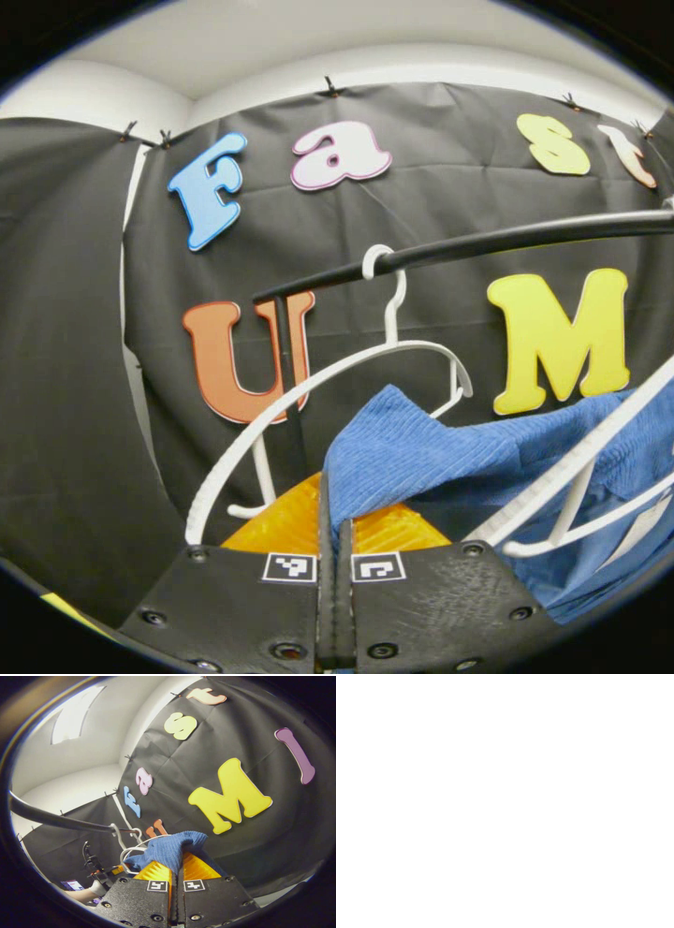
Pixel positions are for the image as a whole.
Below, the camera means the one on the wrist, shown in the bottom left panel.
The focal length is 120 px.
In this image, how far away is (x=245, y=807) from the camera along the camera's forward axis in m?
0.393

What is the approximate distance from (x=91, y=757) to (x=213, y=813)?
7.873ft

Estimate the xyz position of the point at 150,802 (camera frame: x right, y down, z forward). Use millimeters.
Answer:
(-140, 1, 873)

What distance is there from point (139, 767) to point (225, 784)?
709mm

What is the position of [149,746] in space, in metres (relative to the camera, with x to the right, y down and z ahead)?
(-0.153, -0.490, 0.764)

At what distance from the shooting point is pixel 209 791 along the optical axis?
0.508 metres

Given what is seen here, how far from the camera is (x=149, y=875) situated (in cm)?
7.4

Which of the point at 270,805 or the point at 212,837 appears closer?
the point at 270,805

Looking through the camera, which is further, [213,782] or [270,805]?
[213,782]

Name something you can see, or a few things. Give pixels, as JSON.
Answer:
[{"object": "clothes", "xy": [171, 849]}, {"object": "rail", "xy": [56, 819]}]

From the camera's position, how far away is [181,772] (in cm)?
61.3

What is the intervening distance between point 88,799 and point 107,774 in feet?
2.458

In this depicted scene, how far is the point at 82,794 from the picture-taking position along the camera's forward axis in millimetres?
1592

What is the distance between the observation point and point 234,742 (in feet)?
1.173

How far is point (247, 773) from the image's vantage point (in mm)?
356

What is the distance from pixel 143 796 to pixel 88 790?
1.507 m

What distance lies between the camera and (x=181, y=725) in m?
0.520

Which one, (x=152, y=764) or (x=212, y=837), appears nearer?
(x=212, y=837)
